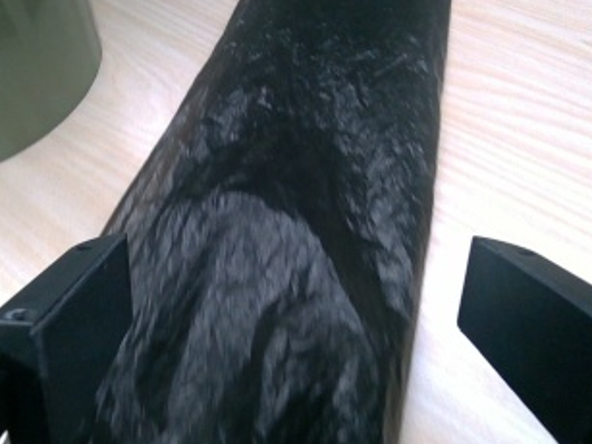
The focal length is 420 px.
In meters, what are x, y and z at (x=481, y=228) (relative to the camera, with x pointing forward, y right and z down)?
(0.188, 0.079, 0.003)

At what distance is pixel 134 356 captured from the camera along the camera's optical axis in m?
0.12

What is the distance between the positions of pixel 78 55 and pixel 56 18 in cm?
2.3

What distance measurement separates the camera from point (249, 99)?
191mm

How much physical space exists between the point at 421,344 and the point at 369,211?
54 millimetres

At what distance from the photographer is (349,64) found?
0.698ft

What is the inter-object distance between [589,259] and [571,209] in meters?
0.02

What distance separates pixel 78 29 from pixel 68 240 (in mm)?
103

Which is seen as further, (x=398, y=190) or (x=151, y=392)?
(x=398, y=190)

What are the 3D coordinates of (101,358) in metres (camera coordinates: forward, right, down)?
(0.074, -0.036, 0.025)

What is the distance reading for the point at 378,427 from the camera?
0.11 m

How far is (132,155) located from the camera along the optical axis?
19.4cm

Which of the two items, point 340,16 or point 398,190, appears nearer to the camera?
point 398,190

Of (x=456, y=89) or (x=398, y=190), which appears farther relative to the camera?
(x=456, y=89)

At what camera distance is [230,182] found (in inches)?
6.41

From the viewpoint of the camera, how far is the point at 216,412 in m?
0.10

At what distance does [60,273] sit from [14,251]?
0.397 feet

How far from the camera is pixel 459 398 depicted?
15.3 centimetres

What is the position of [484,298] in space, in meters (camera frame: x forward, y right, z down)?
(0.094, 0.040, 0.016)

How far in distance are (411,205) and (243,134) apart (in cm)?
7.6

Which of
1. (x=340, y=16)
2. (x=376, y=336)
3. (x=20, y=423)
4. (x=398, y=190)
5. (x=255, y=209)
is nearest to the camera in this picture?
(x=20, y=423)

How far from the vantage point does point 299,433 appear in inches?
3.91

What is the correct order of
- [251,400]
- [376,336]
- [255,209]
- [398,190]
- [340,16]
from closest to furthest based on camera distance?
[251,400], [376,336], [255,209], [398,190], [340,16]
